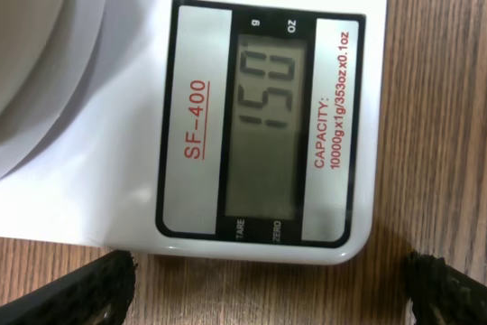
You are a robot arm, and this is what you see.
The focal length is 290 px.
Is the display at 268,96 less than 10 centimeters from the gripper's fingertips? (Y/N) Y
how far left right up down to get on the scale at 206,162
Use a full sentence. To face the scale at 206,162 head-on, the hand should translate 1.9 centimeters to the left and 3.6 centimeters up.
